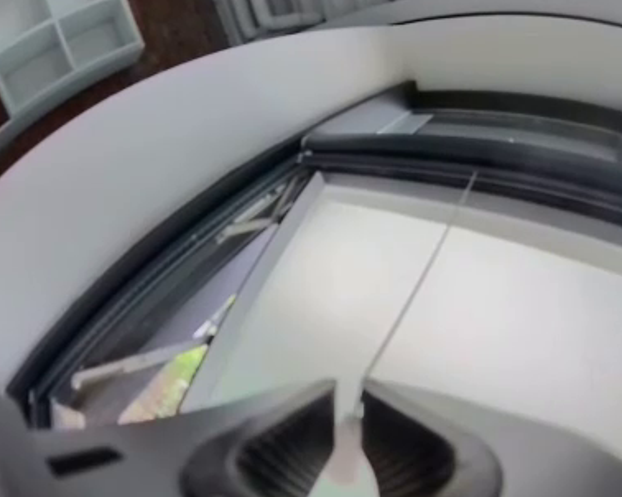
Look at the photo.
How far away does the spot at [324, 137] sit from the point where this was shot?
=> 21.9 inches
How far away does the spot at [375, 348] sit from the point where this was shot?
=> 15.1 inches
How far away does the spot at [227, 389] sit from the point where this was shot?
=> 19.8 inches
How far away does the spot at [323, 450] sit from the point where this was shot?
=> 3.4 inches
How far away does the spot at [537, 408] sit from the point where this was shot?
=> 8.4 inches
